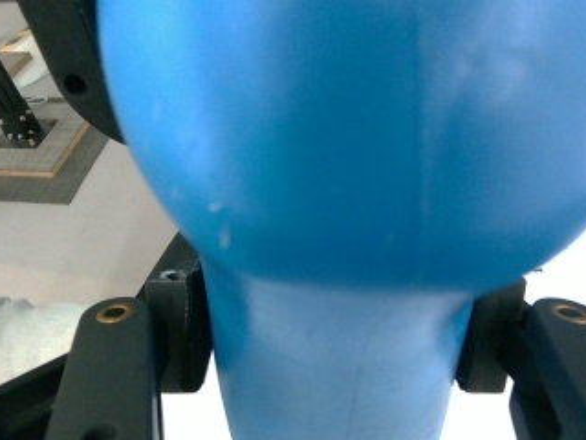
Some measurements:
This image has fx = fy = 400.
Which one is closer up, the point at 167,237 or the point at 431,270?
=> The point at 431,270.
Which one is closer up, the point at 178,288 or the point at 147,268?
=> The point at 178,288.
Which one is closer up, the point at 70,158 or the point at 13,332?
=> The point at 13,332.
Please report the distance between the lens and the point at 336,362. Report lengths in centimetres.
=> 6.4 centimeters.
